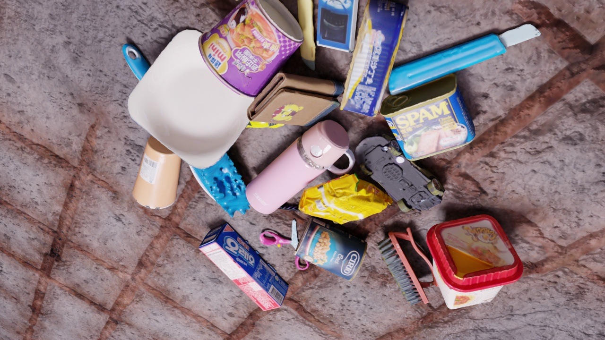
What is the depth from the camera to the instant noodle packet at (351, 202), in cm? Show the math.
Edge pixels: (298, 207), (392, 201)
Actual size parallel to the image plane ~ 14.7 cm
Size in the image = sqrt((392 - 298)**2 + (207 - 201)**2) = 94 px
Focal length ~ 430 px
Depth = focal length * actual size / size in the image = 430 * 14.7 / 94 = 67.2 cm
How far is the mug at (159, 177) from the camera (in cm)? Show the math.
Edge pixels: (165, 146), (147, 208)
Actual size parallel to the image plane ~ 11.3 cm
Size in the image = sqrt((165 - 147)**2 + (208 - 146)**2) = 65 px
Depth = focal length * actual size / size in the image = 430 * 11.3 / 65 = 74.8 cm
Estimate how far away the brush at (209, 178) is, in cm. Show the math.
Edge pixels: (128, 43), (242, 214)
Actual size parallel to the image plane ~ 33.2 cm
Size in the image = sqrt((242 - 128)**2 + (214 - 43)**2) = 206 px
Depth = focal length * actual size / size in the image = 430 * 33.2 / 206 = 69.3 cm
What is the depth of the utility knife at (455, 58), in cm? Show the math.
Edge pixels: (388, 83), (536, 28)
Actual size parallel to the image plane ~ 19.4 cm
Size in the image = sqrt((536 - 388)**2 + (83 - 28)**2) = 158 px
Depth = focal length * actual size / size in the image = 430 * 19.4 / 158 = 52.8 cm
